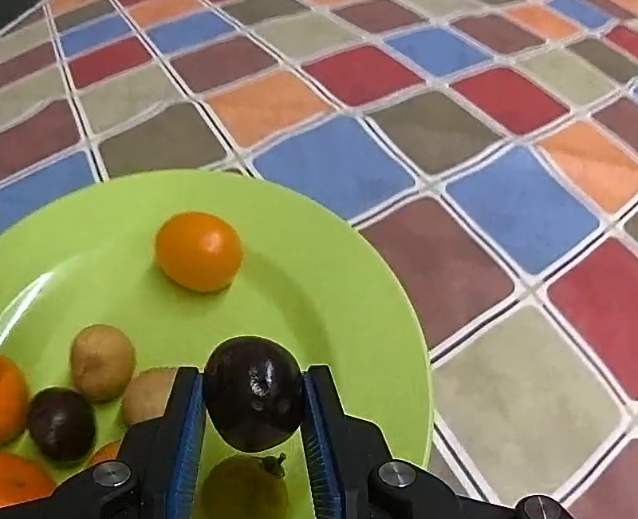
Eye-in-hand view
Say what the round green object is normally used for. Holding or serving food
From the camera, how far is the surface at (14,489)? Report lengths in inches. About 4.7in.
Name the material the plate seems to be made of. Glossy plastic or glazed ceramic
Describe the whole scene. A black gripper with blue inner pads holds a dark, shiny, rounded fruit above a green plate. Several other fruits, including orange, brown and dark ones, sit on the plate. The surface beneath is covered in a pattern of blue, red, orange, brown and green squares with white borders.
